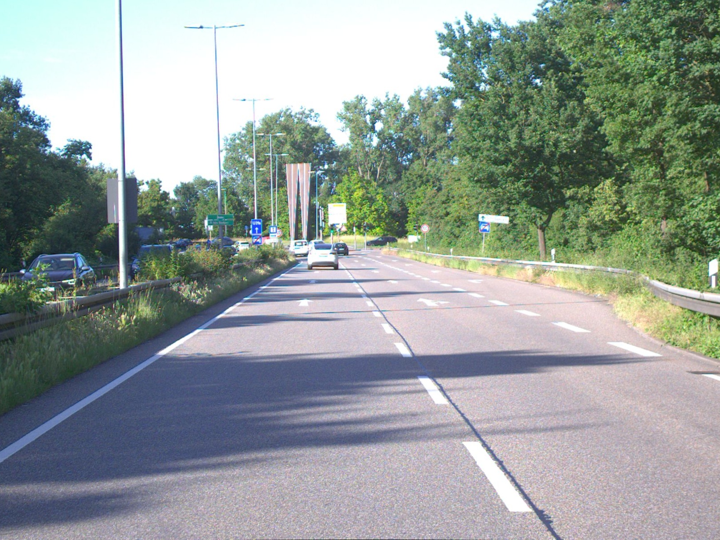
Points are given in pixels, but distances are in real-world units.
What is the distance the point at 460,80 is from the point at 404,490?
61535mm

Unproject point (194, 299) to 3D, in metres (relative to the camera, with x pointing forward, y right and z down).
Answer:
(33.49, -3.59, 0.62)

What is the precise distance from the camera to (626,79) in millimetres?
43211

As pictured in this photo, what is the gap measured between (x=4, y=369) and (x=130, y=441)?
12.2 ft

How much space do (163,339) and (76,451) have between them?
13385mm

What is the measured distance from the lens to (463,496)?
9.29m

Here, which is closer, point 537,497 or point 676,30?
point 537,497

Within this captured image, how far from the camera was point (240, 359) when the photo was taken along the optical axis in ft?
66.4

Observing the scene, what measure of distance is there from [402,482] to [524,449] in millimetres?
1789

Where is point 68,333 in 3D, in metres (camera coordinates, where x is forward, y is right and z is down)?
(19.74, -3.73, 0.81)

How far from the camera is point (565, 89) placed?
2556 inches

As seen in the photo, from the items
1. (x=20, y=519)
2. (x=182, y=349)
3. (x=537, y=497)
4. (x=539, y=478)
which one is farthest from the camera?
(x=182, y=349)

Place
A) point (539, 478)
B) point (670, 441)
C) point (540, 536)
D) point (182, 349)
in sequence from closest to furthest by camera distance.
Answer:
point (540, 536), point (539, 478), point (670, 441), point (182, 349)

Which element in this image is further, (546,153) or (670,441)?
(546,153)

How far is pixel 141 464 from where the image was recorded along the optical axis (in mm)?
10510

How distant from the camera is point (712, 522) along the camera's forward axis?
8.49 m

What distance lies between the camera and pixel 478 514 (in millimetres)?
8632

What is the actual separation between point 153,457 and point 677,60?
26654 mm

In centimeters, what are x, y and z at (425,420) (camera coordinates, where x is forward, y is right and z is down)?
(1313, 56, 127)

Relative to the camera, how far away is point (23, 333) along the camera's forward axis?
732 inches

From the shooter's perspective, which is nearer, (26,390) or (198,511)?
(198,511)

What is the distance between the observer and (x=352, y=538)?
8009mm

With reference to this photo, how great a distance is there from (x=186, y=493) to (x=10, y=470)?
1615 mm
